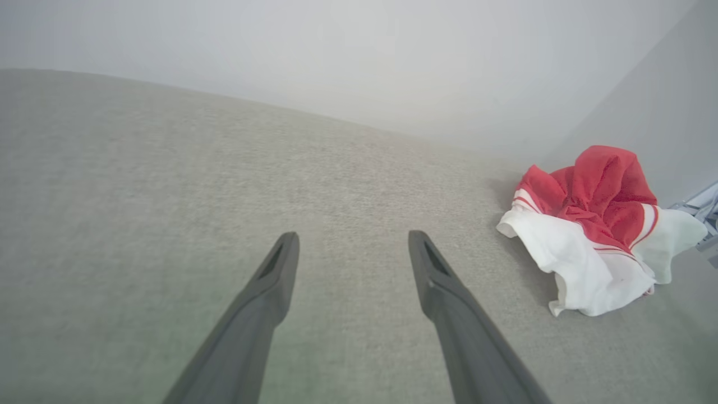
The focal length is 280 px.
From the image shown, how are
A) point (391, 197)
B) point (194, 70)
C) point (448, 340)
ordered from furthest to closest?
point (194, 70)
point (391, 197)
point (448, 340)

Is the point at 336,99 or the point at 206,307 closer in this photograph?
the point at 206,307

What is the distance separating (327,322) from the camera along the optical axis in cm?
15.7

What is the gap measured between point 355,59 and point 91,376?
472mm

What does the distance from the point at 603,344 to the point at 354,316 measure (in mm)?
211

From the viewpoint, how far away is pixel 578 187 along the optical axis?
26.6 centimetres

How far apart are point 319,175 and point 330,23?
29.1 centimetres

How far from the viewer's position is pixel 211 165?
21.7cm

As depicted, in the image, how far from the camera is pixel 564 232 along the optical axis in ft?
0.784

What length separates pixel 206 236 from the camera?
17.2cm

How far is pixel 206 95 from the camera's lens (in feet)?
0.963

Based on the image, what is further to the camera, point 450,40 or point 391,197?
point 450,40

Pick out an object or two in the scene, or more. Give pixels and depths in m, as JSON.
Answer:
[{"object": "garment", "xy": [595, 225], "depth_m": 0.273}]

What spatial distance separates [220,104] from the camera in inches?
11.37

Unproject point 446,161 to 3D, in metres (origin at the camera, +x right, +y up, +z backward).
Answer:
(0.110, 0.039, -0.343)

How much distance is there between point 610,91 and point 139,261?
33.32 inches

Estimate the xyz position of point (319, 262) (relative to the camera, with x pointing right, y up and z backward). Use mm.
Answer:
(-25, -46, -182)

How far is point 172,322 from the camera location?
13.5cm
